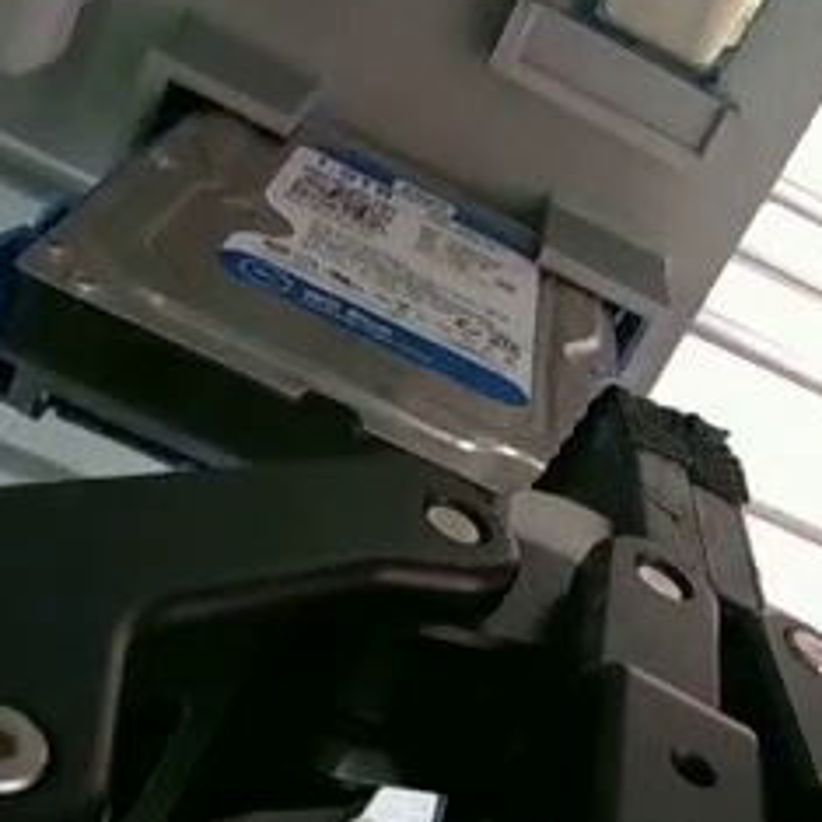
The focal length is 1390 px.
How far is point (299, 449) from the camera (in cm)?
21.3
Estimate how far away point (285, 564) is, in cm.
10.1
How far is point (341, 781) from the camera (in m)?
0.11
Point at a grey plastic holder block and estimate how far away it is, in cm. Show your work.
Location: (554, 57)
Edges: (507, 28), (715, 143)
Apparent size = √((715 − 507)² + (143 − 28)²) = 238 px
Actual size ≈ 5.5 cm
Depth = focal length × actual size ÷ apparent size = 1390 × 5.5 ÷ 238 = 32.1 cm
